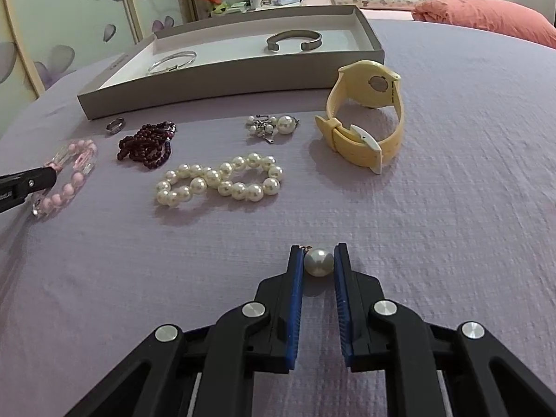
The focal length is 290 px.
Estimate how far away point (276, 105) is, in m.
0.225
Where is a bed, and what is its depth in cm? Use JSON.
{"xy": [459, 7], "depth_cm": 92.7}
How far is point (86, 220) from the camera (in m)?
0.150
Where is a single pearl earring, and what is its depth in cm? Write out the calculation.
Position in the image: (317, 263)
Edge pixels: (319, 248), (319, 277)
Apparent size = 277 - 248 = 29 px
Actual size ~ 1.3 cm
Distance from the camera = focal length * actual size / apparent size = 290 * 1.3 / 29 = 13.0 cm
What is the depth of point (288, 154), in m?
0.183
